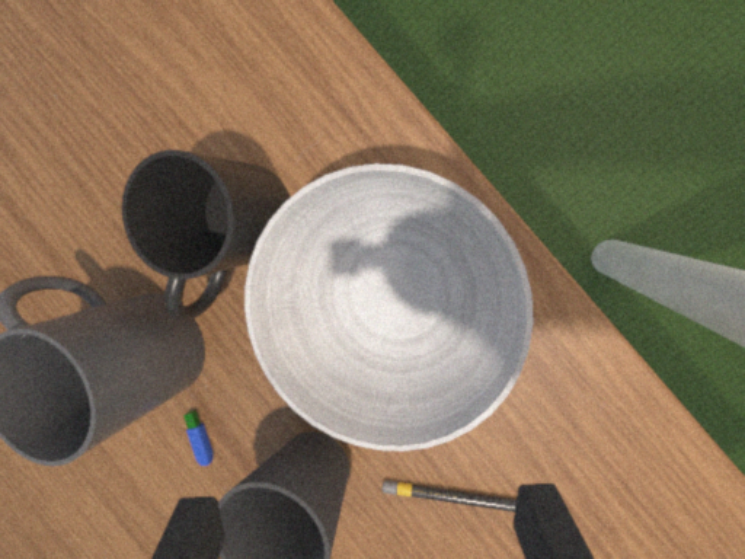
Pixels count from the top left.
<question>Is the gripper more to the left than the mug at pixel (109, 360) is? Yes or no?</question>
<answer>No.</answer>
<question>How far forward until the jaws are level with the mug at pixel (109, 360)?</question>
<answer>141 millimeters.</answer>
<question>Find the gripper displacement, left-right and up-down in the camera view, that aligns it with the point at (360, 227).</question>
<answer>1 millimeter left / 24 millimeters up.</answer>
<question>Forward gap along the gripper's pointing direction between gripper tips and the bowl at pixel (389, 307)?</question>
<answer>181 millimeters.</answer>
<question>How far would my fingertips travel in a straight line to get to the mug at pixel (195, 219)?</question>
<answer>245 millimeters.</answer>
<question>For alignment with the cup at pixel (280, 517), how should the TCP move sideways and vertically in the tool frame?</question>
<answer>60 millimeters left / 174 millimeters down.</answer>
